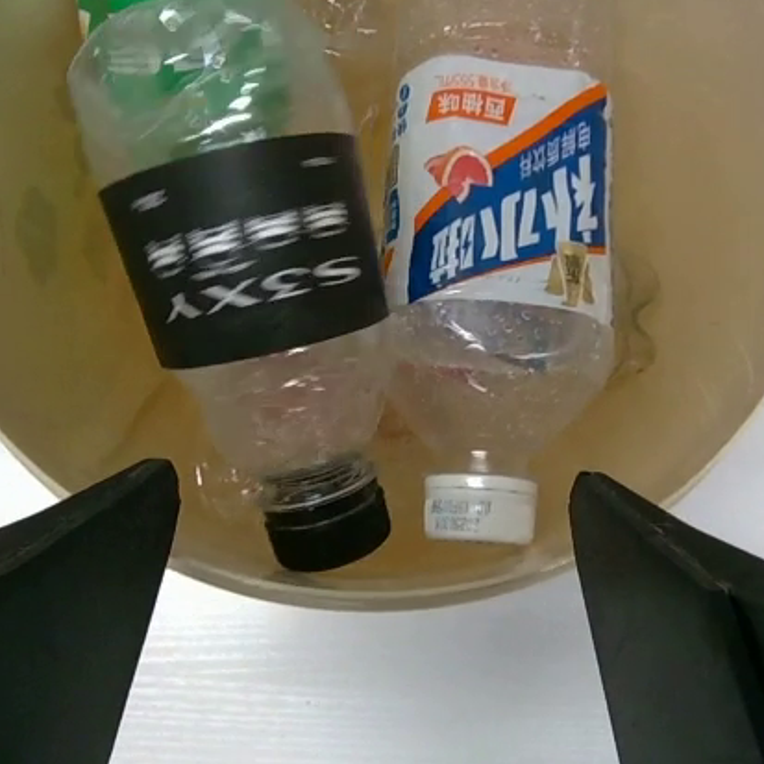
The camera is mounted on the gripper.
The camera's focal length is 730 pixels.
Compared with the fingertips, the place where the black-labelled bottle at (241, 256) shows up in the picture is higher.
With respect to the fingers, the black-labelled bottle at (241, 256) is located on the left.
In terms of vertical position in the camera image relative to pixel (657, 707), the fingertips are further up.
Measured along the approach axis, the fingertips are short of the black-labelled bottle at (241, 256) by 3.8 centimetres.
